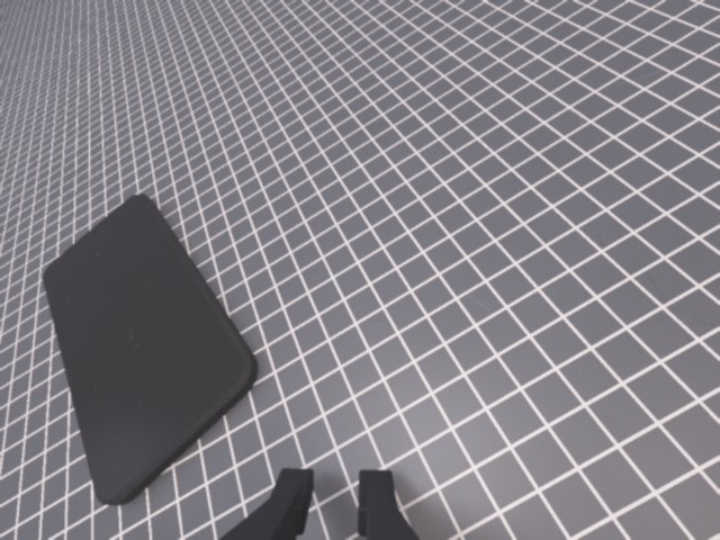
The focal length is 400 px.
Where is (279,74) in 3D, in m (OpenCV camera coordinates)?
(-0.053, -0.128, 0.261)

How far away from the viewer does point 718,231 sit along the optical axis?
12.5cm

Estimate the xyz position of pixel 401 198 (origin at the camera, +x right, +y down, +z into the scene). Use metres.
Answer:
(0.018, -0.032, 0.175)

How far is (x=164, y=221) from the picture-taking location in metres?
0.218

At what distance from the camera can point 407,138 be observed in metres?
0.192

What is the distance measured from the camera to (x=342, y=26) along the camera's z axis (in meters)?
0.264

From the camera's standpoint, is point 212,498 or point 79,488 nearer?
point 212,498

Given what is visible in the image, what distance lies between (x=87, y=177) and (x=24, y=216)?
0.055 meters

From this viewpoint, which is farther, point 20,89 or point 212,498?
point 20,89

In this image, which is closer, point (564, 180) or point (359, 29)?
point (564, 180)

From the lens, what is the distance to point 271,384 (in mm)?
152

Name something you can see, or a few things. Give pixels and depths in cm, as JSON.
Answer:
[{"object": "phone", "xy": [142, 348], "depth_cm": 17.3}]

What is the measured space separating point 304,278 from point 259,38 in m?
0.221

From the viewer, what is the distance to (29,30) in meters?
0.531

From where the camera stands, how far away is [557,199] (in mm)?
149

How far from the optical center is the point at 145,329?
0.583 feet

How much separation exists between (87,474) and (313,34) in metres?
0.279
